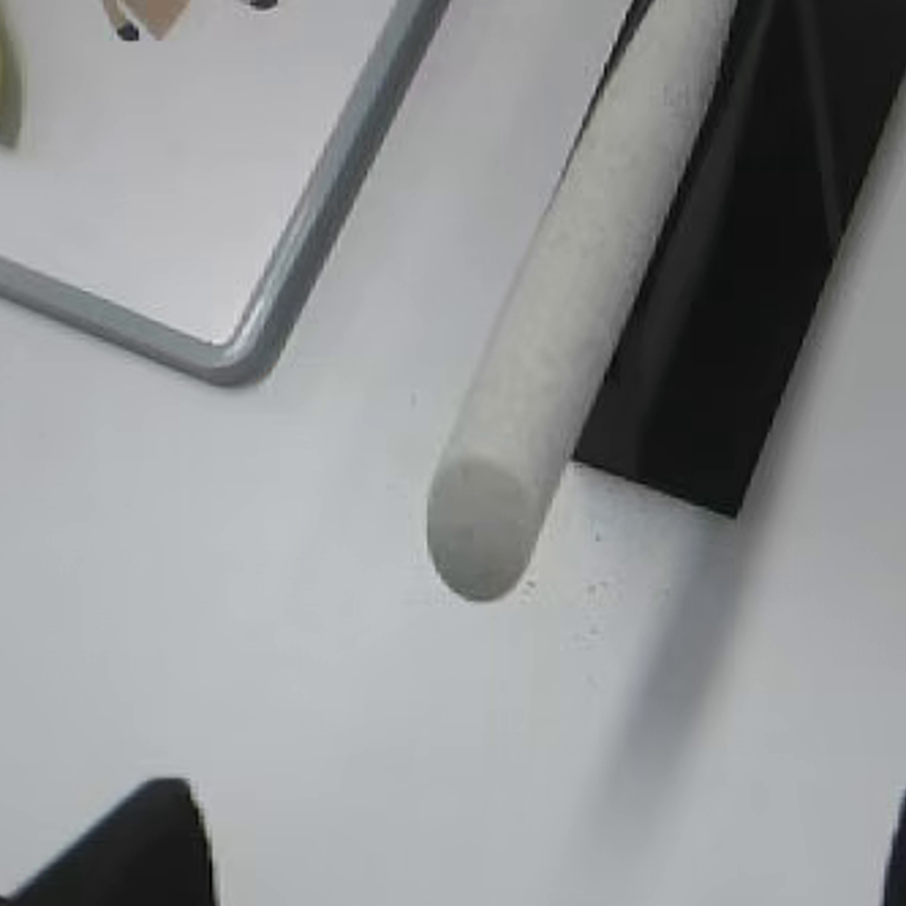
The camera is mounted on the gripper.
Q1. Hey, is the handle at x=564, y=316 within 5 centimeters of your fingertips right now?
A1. No

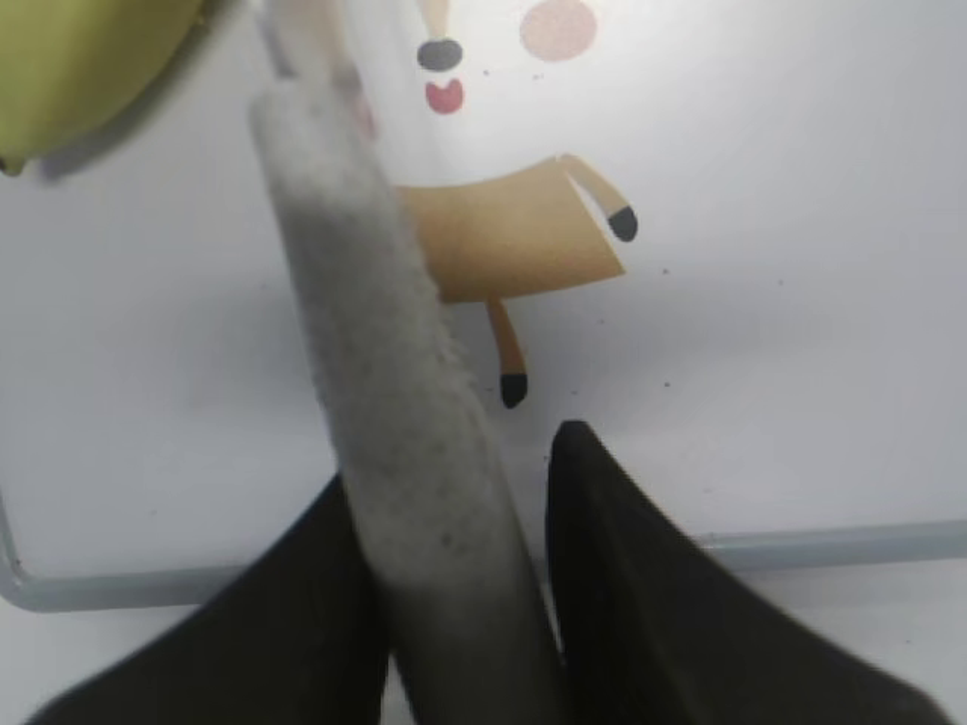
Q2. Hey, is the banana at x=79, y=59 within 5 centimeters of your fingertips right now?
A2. No

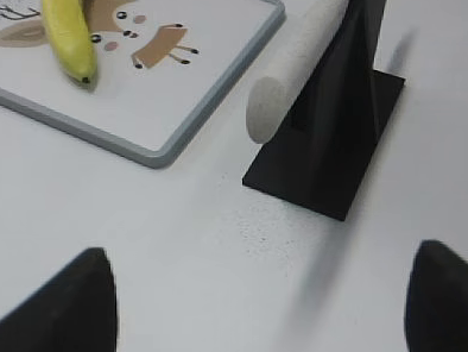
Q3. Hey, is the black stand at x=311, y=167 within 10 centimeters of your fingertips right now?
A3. No

